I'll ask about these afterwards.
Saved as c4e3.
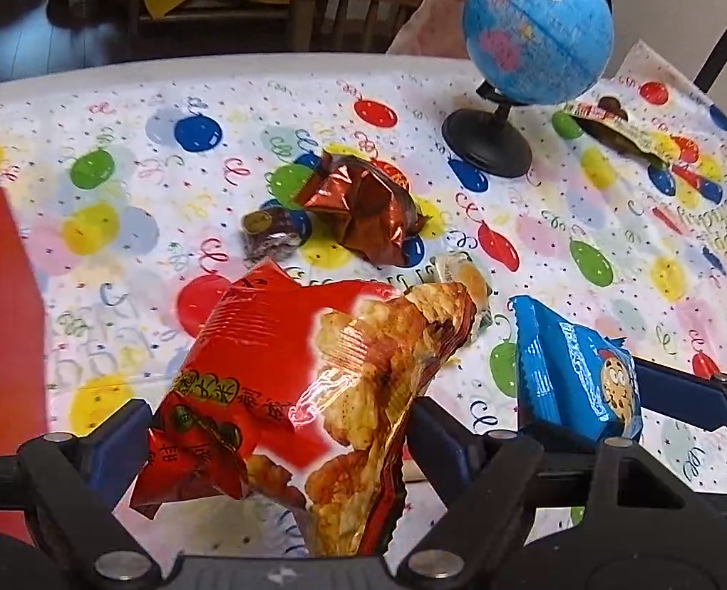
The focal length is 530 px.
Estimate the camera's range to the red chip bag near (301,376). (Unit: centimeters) 12.6 cm
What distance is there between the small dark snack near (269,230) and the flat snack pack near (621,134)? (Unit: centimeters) 46.8 cm
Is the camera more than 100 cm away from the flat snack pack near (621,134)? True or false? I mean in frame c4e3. False
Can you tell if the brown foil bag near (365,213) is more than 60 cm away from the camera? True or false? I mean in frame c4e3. False
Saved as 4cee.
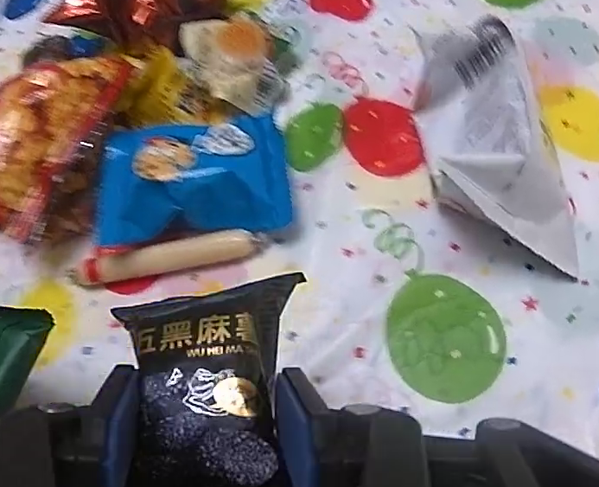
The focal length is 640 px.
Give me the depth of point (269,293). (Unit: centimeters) 15.3 cm
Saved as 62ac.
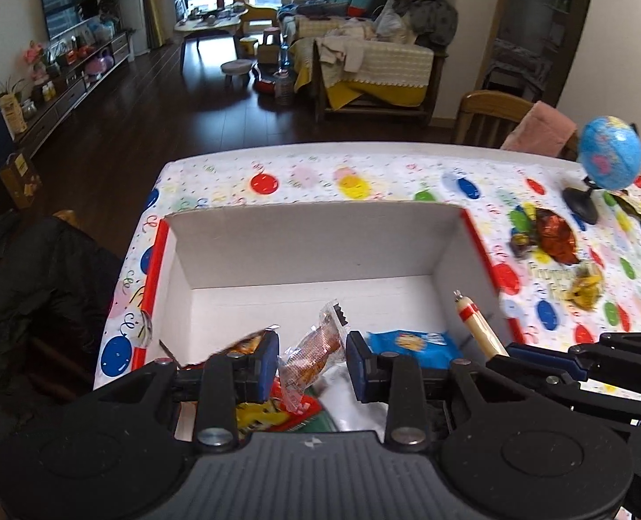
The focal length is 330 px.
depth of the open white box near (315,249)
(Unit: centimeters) 31.5 cm
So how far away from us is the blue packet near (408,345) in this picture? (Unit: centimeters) 26.7 cm
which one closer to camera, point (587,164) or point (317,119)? Point (587,164)
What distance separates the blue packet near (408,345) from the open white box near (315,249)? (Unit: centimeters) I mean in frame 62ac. 12.4 cm
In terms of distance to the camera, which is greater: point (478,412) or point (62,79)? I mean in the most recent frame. Point (62,79)
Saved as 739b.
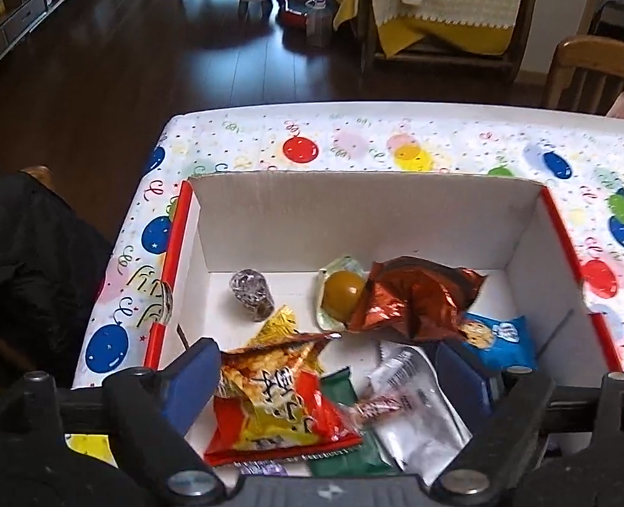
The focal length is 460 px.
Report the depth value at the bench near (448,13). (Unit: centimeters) 174.7 cm
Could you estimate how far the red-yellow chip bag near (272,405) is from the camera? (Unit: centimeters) 25.1 cm
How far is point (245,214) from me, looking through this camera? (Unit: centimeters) 35.3 cm
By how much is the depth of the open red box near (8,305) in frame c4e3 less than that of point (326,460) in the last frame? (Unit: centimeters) 8.1 cm
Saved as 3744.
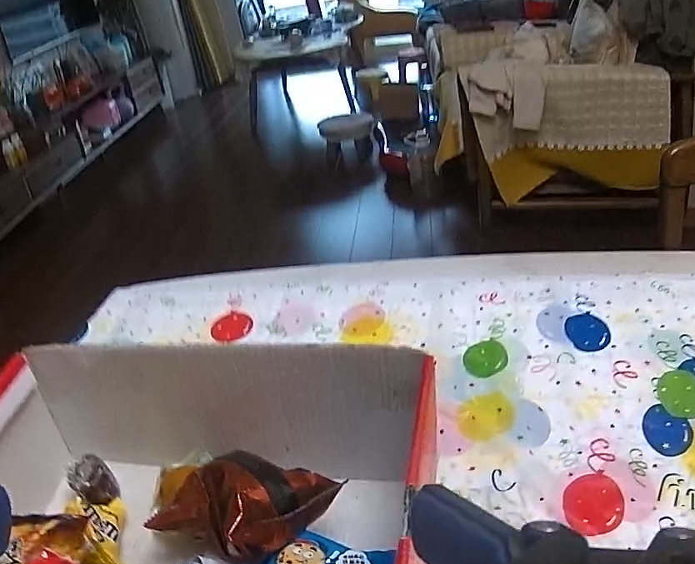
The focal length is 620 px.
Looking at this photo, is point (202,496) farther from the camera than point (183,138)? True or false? False
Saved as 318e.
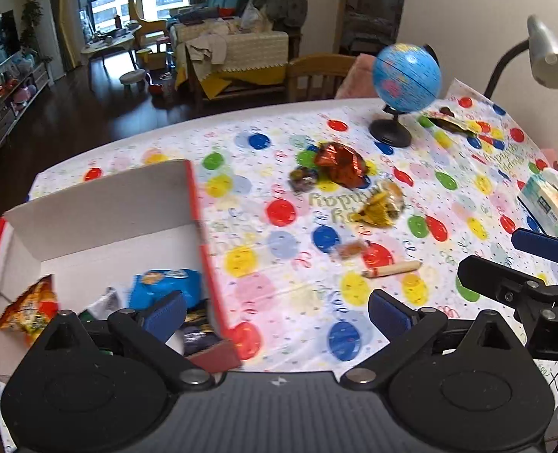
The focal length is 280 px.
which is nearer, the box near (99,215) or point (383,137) The box near (99,215)
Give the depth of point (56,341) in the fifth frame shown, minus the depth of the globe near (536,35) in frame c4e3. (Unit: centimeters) 156.0 cm
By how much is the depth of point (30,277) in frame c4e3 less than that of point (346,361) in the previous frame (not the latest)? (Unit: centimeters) 9.0 cm
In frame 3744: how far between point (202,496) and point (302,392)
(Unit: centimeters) 8.5 cm
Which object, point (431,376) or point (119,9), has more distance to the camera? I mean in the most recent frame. Point (119,9)
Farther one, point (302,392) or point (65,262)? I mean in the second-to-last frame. Point (65,262)
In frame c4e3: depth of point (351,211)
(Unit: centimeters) 35.7 cm
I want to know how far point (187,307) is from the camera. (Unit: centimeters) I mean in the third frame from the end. 31.3 cm
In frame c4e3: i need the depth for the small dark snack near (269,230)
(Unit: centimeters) 34.6 cm
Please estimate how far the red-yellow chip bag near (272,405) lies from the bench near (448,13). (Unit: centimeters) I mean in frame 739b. 196.0 cm
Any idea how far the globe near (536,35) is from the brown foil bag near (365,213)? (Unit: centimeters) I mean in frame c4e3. 20.0 cm
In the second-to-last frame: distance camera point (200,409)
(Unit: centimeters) 38.7 cm
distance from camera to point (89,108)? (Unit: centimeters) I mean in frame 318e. 215.1 cm
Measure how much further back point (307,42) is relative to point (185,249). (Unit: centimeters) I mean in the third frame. 150.2 cm
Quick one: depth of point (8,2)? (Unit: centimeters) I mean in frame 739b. 205.8 cm
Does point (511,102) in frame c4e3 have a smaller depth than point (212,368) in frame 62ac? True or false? False
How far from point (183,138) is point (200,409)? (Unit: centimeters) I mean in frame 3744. 353.8 cm
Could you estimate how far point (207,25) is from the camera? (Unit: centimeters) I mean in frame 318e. 188.6 cm
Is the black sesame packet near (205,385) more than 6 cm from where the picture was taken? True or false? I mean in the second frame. True
